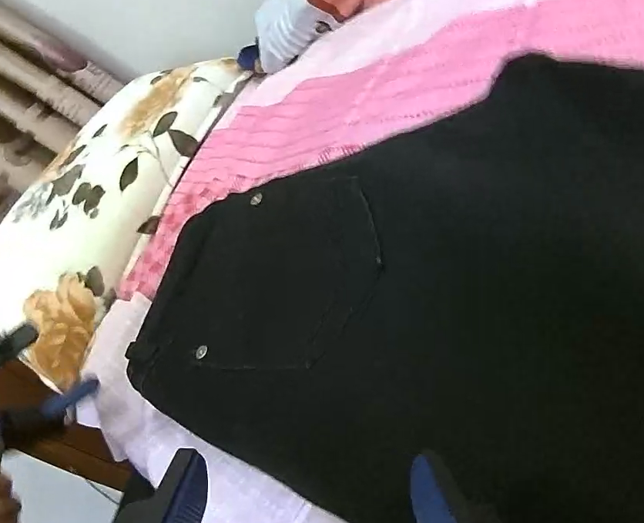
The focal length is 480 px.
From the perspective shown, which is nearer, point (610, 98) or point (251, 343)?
point (610, 98)

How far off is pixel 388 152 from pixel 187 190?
16.13 inches

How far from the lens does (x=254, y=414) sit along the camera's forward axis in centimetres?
22.0

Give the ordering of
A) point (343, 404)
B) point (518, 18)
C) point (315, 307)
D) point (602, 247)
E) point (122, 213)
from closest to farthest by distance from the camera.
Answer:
point (602, 247), point (343, 404), point (315, 307), point (518, 18), point (122, 213)

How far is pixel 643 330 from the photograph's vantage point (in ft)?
0.39

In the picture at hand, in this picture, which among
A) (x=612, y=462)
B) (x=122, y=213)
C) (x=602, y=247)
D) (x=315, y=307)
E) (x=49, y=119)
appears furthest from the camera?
(x=49, y=119)

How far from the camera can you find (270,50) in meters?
0.64

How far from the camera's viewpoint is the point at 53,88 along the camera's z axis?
98.0 centimetres

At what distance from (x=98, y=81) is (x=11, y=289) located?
640 millimetres

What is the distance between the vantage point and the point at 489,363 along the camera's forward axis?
0.504ft

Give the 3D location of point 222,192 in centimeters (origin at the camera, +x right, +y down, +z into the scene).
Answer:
(-10.6, -7.5, 49.8)

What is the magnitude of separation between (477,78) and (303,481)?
256mm

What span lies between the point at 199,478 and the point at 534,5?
0.36 meters

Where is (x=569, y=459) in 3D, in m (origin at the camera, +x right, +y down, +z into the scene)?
(0.072, 0.054, 0.114)

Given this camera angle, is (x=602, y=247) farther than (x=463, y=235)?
No

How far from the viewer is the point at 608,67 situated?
0.18 metres

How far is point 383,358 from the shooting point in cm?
18.8

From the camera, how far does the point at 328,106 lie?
0.43 metres

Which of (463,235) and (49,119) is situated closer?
(463,235)

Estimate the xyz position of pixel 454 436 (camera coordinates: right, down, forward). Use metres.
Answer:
(0.045, 0.057, 0.147)

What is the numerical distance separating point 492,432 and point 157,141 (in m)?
0.67

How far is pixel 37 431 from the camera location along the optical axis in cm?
27.2

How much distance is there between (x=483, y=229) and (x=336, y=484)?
0.384ft
